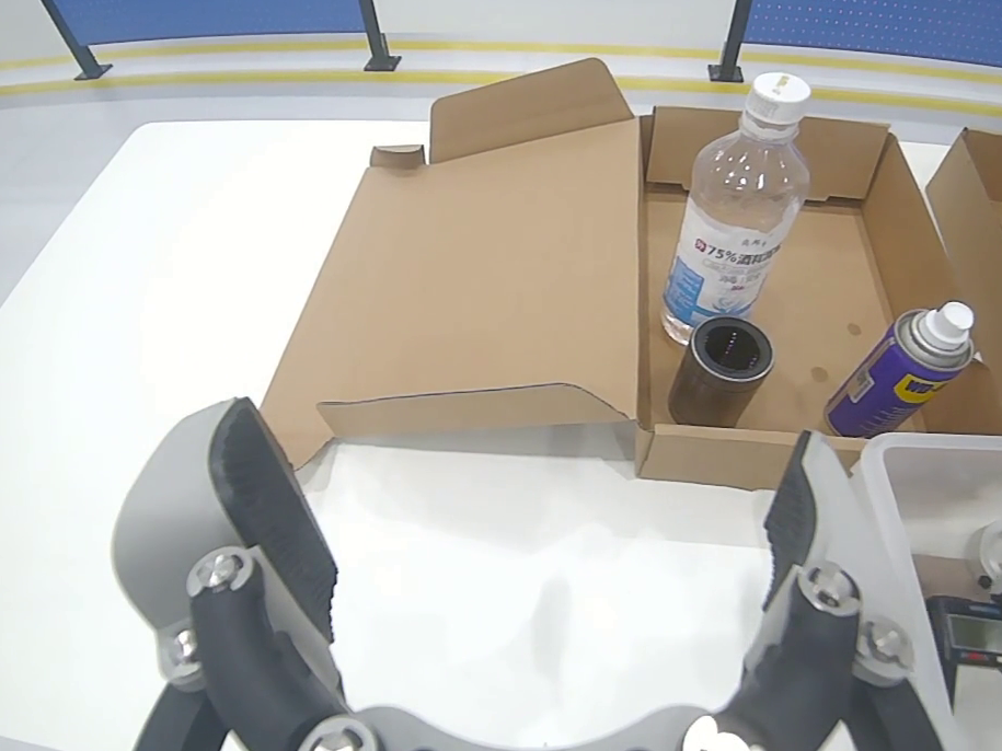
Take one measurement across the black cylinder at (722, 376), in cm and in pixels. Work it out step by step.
True size ≈ 4.6 cm
Opposite edges: (683, 359), (755, 390)
Size in pixels = √((755 − 683)² + (390 − 359)²) = 78 px
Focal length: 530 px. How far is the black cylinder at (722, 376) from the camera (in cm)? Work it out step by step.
Distance from the camera = focal length × true size / size in pixels = 530 × 4.6 / 78 = 31.3 cm
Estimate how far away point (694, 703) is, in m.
0.283
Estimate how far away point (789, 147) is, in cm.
28.3
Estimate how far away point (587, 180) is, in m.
0.425
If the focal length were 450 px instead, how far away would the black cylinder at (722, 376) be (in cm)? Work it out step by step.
Distance from the camera = focal length × true size / size in pixels = 450 × 4.6 / 78 = 26.5 cm
